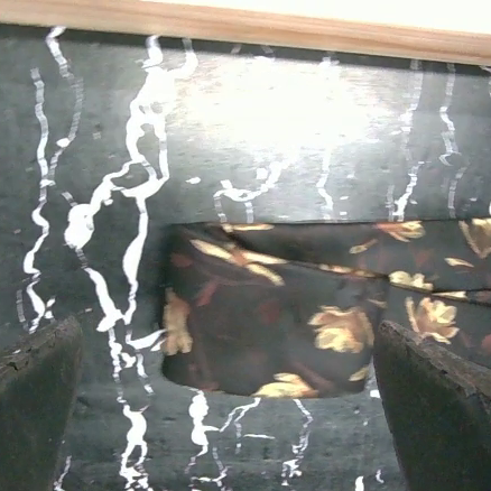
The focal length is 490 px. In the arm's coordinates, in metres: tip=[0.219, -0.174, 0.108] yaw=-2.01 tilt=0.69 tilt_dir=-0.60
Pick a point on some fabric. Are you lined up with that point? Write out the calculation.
Fabric: at (284, 292)
Where the gripper would land, going straight down: (213, 297)
Gap right in the image ≈ 0.028 m
Gap up in the image ≈ 0.002 m
Image right, in the arm's axes = (cos(yaw), sin(yaw)) = (cos(-2.01), sin(-2.01)) = (-0.425, -0.905)
Image up, in the arm's axes = (-sin(yaw), cos(yaw)) = (0.905, -0.425)
Move = gap right × image right + gap up × image up = 0.028 × (-0.425, -0.905) + 0.002 × (0.905, -0.425) = (-0.010, -0.026) m
Goal = tip + move = (0.219, -0.174) + (-0.010, -0.026) = (0.209, -0.200) m
Length of the move = √((-0.010)² + (-0.026)²) = 0.028 m
Lined up (within 0.02 m)? 0.028 ≥ 0.02, so no
